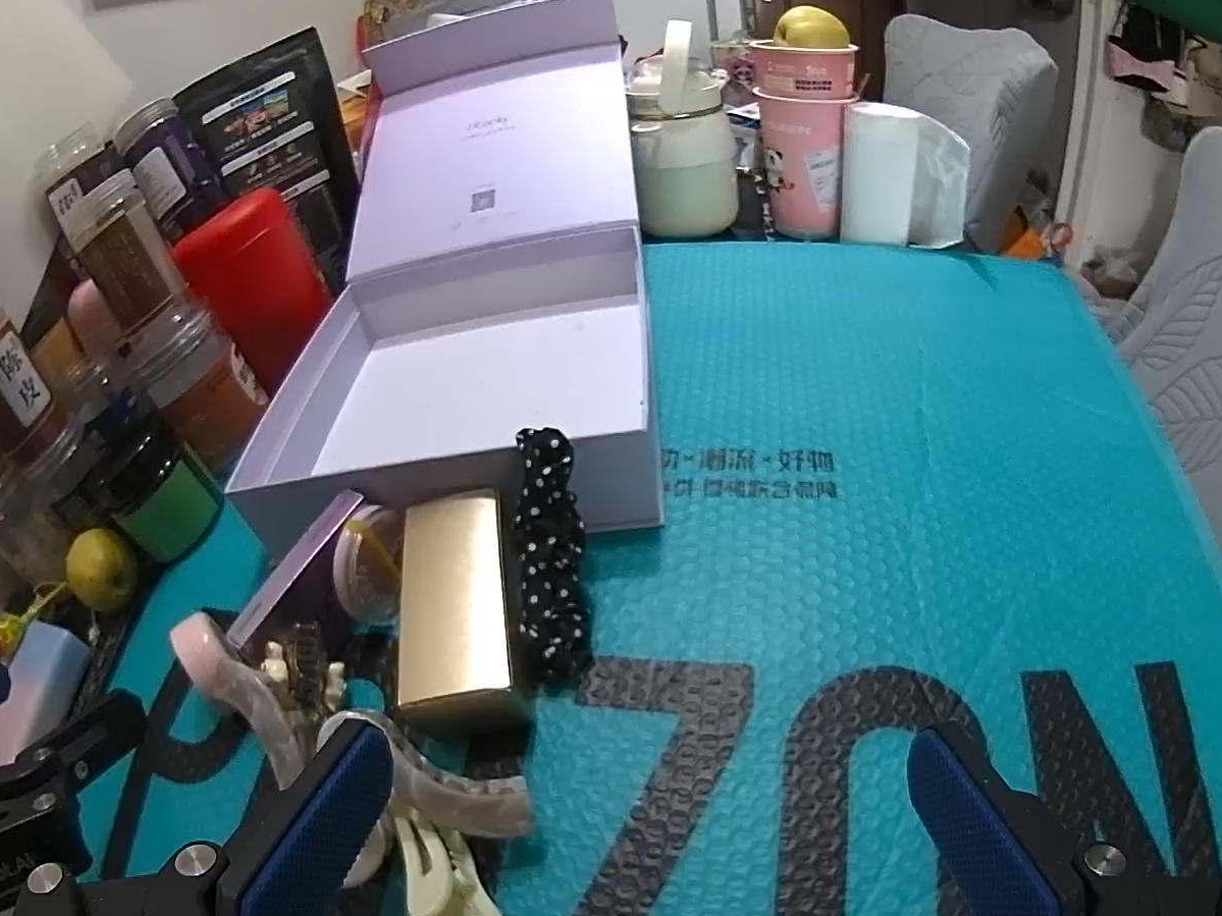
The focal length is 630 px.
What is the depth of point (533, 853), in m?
0.207
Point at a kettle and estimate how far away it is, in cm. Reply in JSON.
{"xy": [685, 148], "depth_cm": 43.1}
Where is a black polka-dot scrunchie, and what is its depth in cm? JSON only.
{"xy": [549, 545], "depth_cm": 24.4}
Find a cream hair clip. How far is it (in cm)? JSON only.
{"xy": [458, 908], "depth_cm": 17.0}
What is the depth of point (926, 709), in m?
0.225
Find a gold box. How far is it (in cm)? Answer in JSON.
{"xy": [458, 611], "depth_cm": 23.4}
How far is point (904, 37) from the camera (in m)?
0.646
